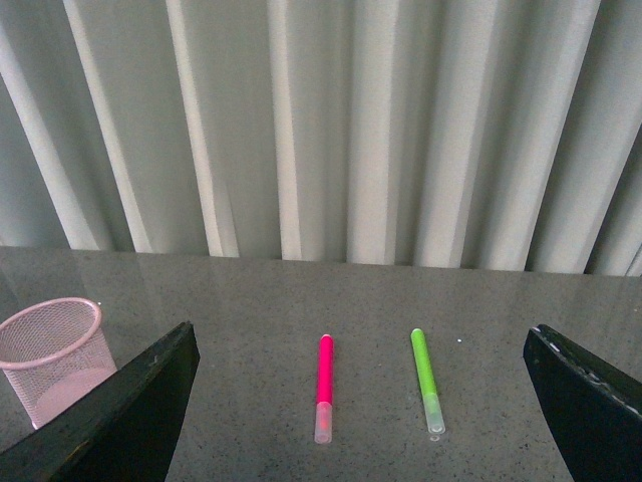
Operator: Any idea how far point (299, 156) is from the green marker @ (424, 377), in centimetres?
Robot: 32.5
Operator: Any idea how far point (617, 54) is from point (275, 223), in centimetres?
Robot: 50.5
Operator: Any idea how far point (342, 98) is from point (72, 327), in centimetres?
Robot: 43.1
Operator: Any idea how far point (404, 263) is from point (600, 322), in centimetres?
Robot: 28.4
Operator: the depth at the green marker @ (424, 377), in centimetres?
Robot: 42.4
Operator: How far off is point (299, 156) from whoever took this picture, in centimetres?
Robot: 55.3
